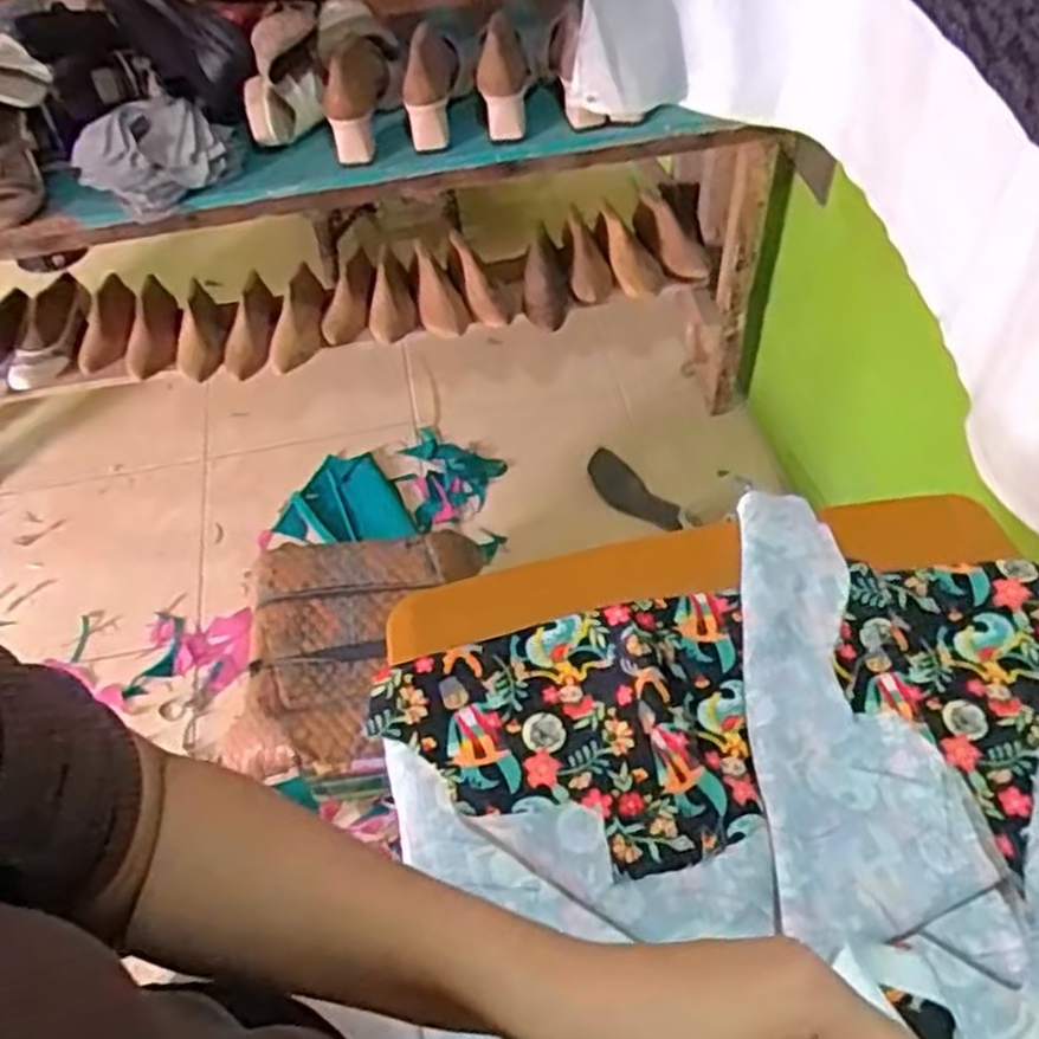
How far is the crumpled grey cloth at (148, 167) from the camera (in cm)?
123.0
